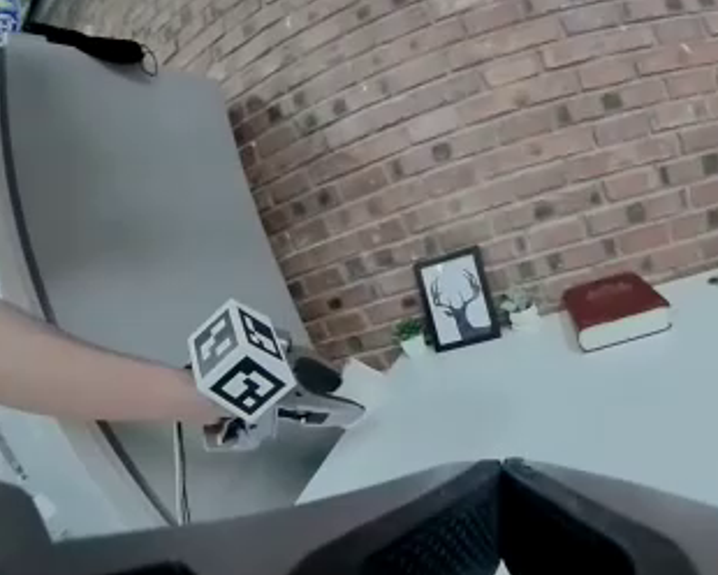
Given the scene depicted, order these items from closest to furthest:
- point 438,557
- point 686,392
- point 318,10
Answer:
point 438,557, point 686,392, point 318,10

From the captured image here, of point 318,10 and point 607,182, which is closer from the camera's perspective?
point 607,182

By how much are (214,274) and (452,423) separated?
0.502 metres

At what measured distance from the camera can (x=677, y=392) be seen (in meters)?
0.288

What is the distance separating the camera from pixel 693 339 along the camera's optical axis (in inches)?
13.68

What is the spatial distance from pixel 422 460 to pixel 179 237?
54.1 centimetres

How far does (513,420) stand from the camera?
42.0cm

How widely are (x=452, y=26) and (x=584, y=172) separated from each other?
0.408 metres

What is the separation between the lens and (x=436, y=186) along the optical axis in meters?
0.717

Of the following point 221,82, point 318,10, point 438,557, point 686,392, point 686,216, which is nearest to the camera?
point 438,557

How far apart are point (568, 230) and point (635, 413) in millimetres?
431

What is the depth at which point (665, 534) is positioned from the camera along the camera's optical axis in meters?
0.042

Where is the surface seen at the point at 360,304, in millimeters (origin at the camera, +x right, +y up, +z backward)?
(2, -42, -880)

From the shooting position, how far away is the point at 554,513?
2.56 inches

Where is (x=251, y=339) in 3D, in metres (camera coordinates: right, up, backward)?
(-0.099, -0.046, -0.339)

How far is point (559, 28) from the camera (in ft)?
1.700

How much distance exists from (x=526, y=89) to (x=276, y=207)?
633 mm

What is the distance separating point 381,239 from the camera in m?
0.807

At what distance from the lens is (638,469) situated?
24.1 centimetres

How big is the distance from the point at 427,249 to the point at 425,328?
0.582 ft

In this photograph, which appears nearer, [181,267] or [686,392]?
[686,392]

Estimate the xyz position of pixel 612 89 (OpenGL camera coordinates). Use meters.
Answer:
(0.454, 0.402, -0.503)
